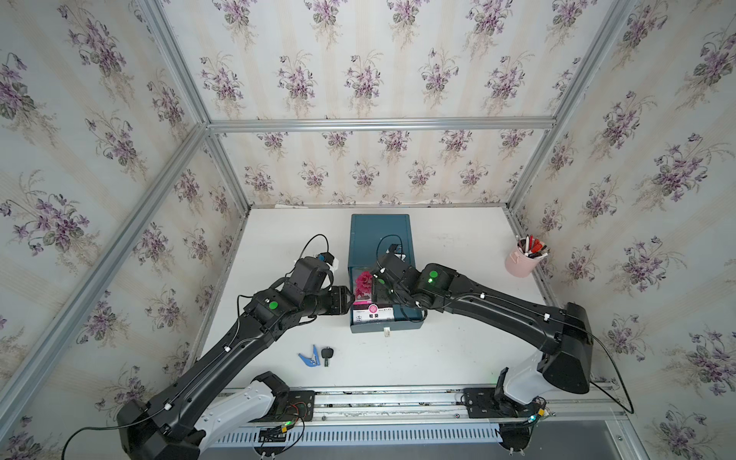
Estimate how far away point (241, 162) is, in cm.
108.4
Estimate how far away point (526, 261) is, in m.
0.936
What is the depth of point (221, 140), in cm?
100.6
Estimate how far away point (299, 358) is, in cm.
81.3
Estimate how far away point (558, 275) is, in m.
1.004
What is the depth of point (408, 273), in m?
0.572
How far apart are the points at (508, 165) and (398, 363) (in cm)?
85.7
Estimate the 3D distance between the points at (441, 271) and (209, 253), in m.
0.850
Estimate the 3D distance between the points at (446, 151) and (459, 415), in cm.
87.0
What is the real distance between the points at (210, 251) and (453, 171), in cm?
97.9
